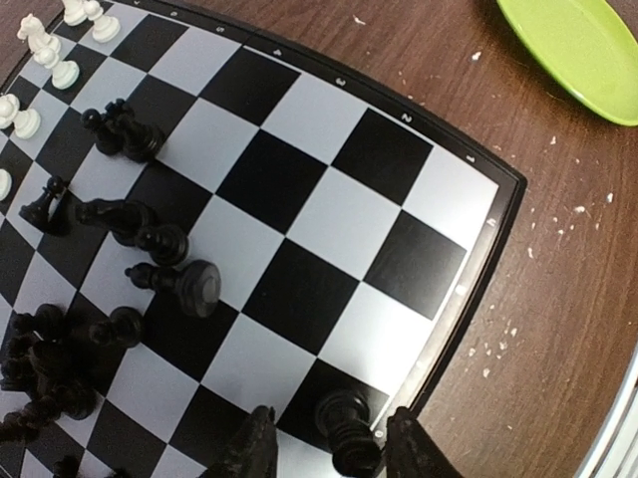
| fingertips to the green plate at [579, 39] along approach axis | 0.15 m |
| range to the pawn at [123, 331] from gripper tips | 0.08 m |
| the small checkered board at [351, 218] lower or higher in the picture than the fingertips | Higher |
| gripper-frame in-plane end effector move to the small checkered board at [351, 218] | 0.01 m to the right, then 0.05 m up |
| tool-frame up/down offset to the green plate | 0.16 m up |
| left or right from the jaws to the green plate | Right |
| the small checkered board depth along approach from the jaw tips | 0.05 m |
